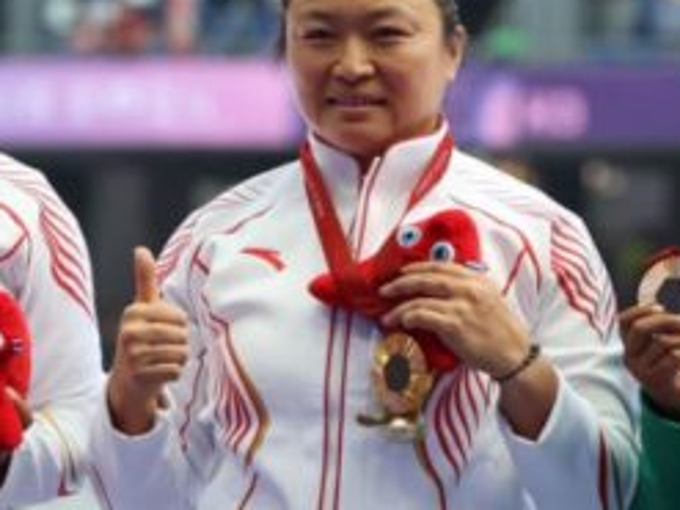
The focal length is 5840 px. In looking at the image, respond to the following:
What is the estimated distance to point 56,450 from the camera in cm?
801

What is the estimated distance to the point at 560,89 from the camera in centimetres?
4843

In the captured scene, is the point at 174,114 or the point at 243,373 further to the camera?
the point at 174,114

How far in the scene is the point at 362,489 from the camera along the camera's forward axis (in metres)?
7.86

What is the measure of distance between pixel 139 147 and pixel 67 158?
6.79 m

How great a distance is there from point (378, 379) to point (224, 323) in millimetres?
446

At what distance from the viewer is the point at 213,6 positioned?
51691mm

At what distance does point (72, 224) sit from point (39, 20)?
148ft

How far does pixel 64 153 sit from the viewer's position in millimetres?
55702

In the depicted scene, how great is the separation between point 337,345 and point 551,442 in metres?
0.41

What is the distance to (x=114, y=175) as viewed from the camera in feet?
186

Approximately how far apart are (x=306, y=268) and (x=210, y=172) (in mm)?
47891

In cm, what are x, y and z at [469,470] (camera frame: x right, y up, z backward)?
(18, -29, -793)

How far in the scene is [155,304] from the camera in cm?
782

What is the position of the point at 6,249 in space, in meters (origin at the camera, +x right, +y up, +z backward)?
(-0.47, 0.01, -8.20)

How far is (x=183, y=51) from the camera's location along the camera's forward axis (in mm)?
49503

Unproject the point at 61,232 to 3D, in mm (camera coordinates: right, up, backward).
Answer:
(-399, 32, -8389)

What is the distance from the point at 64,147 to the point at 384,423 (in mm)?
42933

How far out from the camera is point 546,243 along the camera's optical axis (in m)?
8.11

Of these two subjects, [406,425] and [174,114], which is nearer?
[406,425]
